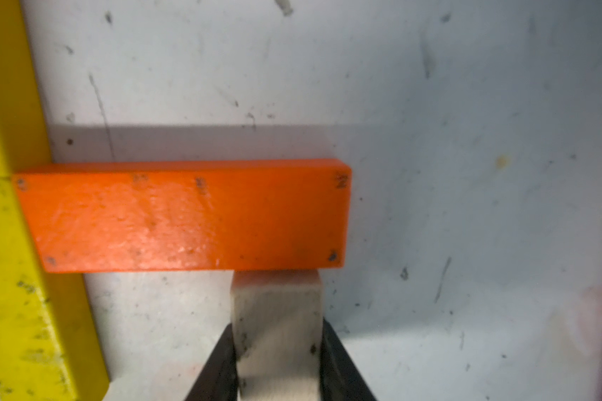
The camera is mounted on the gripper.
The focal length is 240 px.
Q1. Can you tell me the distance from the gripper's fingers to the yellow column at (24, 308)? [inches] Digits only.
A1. 3.2

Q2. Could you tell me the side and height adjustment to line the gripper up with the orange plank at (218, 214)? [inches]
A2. left: 0.6, up: 2.1

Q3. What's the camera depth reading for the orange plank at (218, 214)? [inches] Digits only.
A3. 2.6

